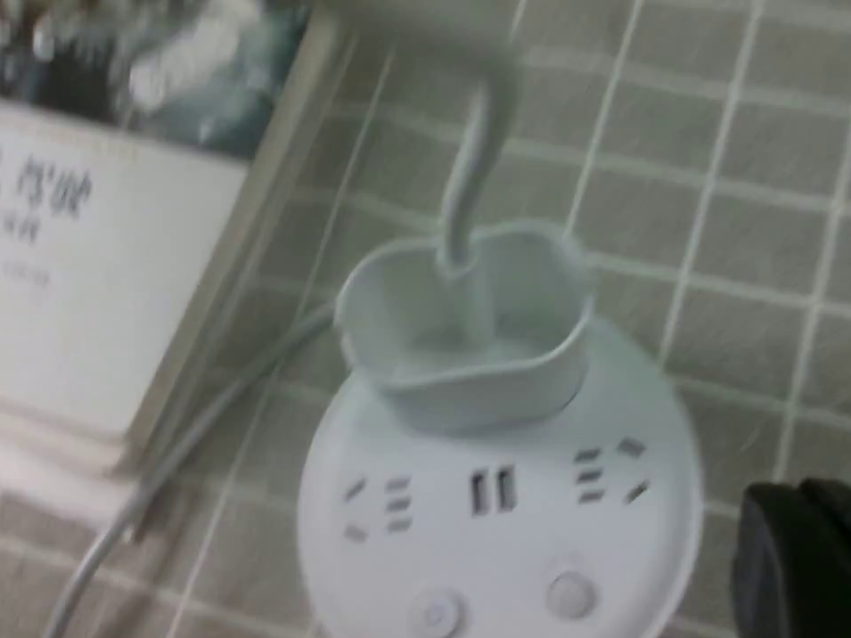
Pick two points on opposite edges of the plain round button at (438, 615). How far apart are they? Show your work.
Real size ~ 1.7 cm
Opposite edges: (409, 615), (462, 615)
Apparent size = 462 - 409 = 53 px
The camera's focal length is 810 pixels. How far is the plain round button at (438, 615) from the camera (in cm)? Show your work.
Depth = focal length * real size / apparent size = 810 * 1.7 / 53 = 26.0 cm
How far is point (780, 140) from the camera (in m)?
0.321
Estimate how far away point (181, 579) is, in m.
0.294
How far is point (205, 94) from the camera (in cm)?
31.3
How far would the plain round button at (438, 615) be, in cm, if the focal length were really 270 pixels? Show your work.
Depth = focal length * real size / apparent size = 270 * 1.7 / 53 = 8.7 cm
